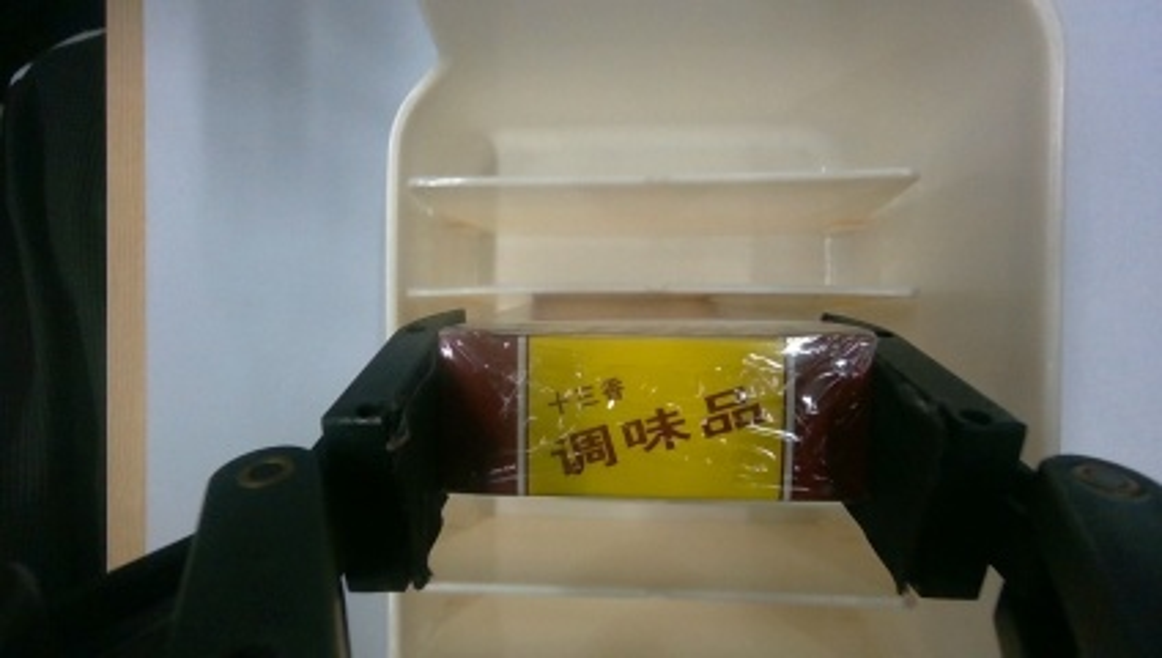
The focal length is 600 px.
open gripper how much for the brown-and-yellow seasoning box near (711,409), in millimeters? Roughly 24 millimeters.
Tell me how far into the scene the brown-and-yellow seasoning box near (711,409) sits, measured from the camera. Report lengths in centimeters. 8.1 centimeters or so.
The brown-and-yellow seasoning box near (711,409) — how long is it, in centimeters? About 5.9 centimeters, I think.
